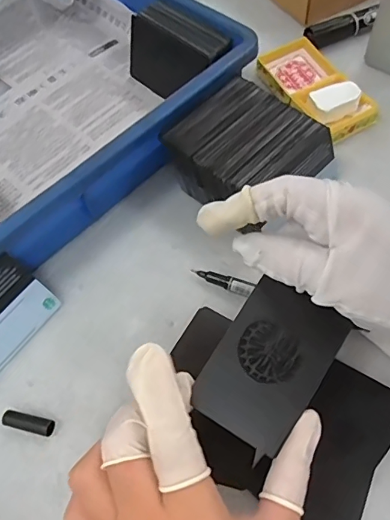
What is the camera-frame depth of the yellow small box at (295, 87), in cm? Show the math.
Edge pixels: (273, 49), (360, 131)
Actual span across the line of sight ≈ 10.5 cm
Span in the image = sqrt((360 - 273)^2 + (131 - 49)^2) = 120 px
Focal length ≈ 460 px
Distance = focal length * actual span / span in the image = 460 * 10.5 / 120 = 40.2 cm
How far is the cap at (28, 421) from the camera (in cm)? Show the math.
Edge pixels: (2, 416), (54, 430)
Actual span across the line of sight ≈ 3.3 cm
Span in the image = sqrt((54 - 2)^2 + (430 - 416)^2) = 54 px
Distance = focal length * actual span / span in the image = 460 * 3.3 / 54 = 28.1 cm
